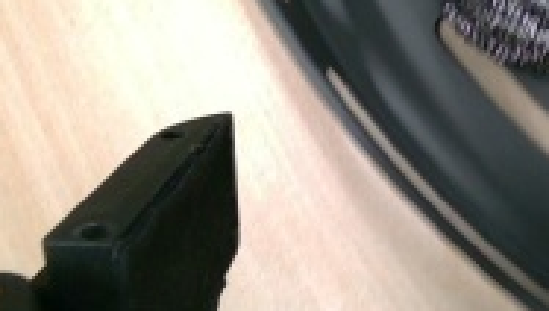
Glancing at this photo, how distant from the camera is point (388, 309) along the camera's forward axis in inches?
6.72

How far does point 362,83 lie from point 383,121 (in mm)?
12

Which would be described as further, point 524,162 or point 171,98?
point 171,98

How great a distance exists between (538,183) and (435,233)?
0.030 m

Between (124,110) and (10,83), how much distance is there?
0.039 meters

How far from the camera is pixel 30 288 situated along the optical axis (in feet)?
0.231

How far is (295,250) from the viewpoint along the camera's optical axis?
0.589 feet

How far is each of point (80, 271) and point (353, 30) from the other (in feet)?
0.383

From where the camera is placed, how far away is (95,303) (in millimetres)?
70

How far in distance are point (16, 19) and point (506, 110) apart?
149mm

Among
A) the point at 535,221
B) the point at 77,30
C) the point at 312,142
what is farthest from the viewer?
the point at 77,30

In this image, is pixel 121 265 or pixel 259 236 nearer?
pixel 121 265

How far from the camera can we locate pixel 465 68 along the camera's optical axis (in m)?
0.161

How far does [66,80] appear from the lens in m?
0.203

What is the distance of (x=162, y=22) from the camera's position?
0.627ft

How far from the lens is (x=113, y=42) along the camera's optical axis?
19.7 centimetres

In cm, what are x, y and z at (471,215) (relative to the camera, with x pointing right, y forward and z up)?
(5.1, 16.1, -1.6)

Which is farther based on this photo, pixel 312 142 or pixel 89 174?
pixel 89 174

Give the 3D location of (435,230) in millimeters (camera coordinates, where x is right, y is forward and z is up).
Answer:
(43, 165, -20)

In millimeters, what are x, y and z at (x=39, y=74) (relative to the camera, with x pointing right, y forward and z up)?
(-68, 206, 25)

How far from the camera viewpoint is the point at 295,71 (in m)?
0.178

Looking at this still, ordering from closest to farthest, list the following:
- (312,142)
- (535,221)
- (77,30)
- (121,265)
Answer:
(121,265) < (535,221) < (312,142) < (77,30)
